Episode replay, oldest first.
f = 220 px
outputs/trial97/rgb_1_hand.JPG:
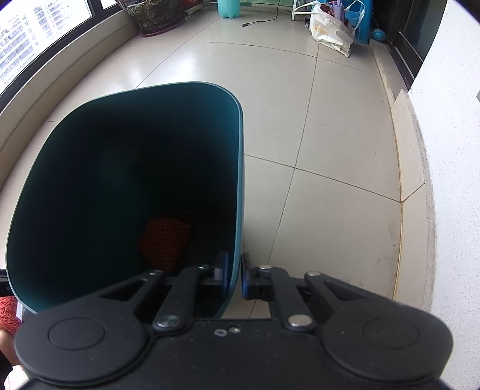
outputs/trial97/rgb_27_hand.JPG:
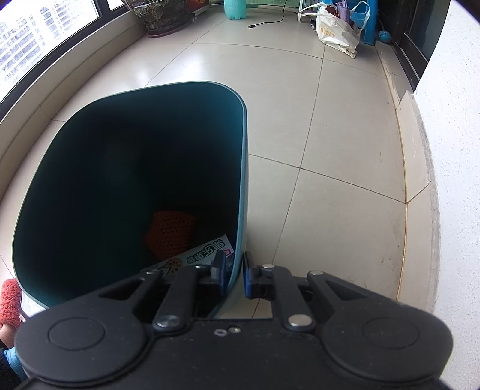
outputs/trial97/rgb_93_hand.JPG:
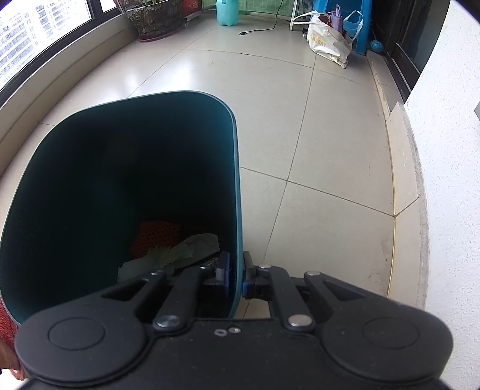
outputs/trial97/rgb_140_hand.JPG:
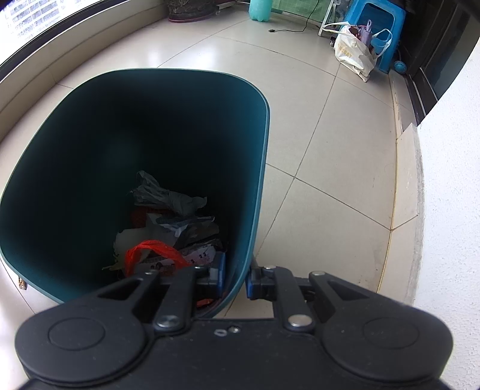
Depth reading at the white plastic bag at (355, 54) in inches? about 27.8 inches
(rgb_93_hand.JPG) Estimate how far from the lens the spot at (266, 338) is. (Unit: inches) about 2.0 inches
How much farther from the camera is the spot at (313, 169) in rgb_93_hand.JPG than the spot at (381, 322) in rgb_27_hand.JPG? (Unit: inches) 17.9 inches
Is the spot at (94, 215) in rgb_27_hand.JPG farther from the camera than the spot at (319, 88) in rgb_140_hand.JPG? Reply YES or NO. NO
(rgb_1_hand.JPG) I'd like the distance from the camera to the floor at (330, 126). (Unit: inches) about 21.3 inches
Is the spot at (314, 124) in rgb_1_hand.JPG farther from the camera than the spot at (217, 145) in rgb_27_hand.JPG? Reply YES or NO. YES
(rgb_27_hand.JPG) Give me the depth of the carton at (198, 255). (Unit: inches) about 14.2 inches
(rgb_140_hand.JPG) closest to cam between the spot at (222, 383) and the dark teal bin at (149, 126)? the spot at (222, 383)
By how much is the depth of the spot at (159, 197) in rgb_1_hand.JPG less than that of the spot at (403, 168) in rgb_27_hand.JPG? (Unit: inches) 4.5 inches
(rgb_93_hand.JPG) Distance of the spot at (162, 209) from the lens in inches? about 14.2 inches
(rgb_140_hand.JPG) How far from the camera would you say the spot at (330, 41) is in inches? about 37.0 inches
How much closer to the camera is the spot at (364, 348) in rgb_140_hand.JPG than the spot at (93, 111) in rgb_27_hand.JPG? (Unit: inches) 6.1 inches
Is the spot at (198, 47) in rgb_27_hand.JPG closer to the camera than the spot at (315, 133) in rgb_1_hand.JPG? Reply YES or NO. NO
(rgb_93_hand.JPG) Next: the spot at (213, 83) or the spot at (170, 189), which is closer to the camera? the spot at (170, 189)
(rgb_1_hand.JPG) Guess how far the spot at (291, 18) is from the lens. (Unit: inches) about 35.9 inches
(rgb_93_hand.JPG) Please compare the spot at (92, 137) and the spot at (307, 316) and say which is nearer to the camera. the spot at (307, 316)
